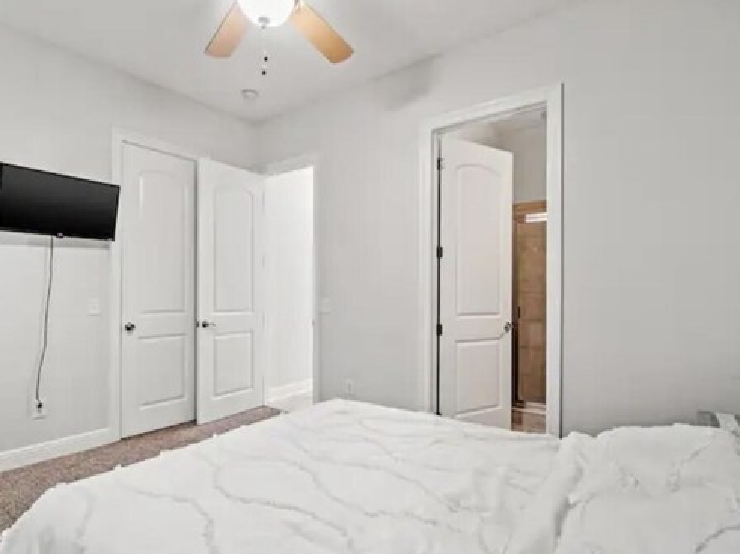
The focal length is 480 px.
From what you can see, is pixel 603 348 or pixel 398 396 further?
pixel 398 396

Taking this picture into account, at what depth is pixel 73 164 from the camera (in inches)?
123

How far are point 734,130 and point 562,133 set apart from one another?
0.76 m

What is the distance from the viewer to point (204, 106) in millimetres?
3985

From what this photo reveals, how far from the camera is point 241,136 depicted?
4313mm

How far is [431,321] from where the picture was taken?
328 centimetres

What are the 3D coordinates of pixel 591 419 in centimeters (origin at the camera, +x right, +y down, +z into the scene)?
(117, 76, 257)

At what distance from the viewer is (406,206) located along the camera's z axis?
3394 mm

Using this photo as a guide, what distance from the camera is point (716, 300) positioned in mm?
2232

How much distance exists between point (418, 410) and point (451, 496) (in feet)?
6.85

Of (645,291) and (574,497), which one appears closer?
(574,497)

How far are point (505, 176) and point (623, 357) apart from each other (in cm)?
178

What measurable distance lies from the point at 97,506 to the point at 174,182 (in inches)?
121

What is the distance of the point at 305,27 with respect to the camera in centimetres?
231

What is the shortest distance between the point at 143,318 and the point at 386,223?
1.94m

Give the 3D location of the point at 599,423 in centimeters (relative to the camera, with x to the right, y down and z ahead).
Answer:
(120, 77, 255)

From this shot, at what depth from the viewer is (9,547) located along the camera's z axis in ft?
3.73

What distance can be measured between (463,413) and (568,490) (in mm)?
2293

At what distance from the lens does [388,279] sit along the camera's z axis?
3477 millimetres

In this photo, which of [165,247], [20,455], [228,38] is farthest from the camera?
[165,247]

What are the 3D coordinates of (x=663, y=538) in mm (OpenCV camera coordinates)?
(500, 446, 827)

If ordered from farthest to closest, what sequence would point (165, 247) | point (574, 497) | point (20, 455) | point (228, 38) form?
point (165, 247), point (20, 455), point (228, 38), point (574, 497)

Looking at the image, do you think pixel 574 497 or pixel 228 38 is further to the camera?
pixel 228 38
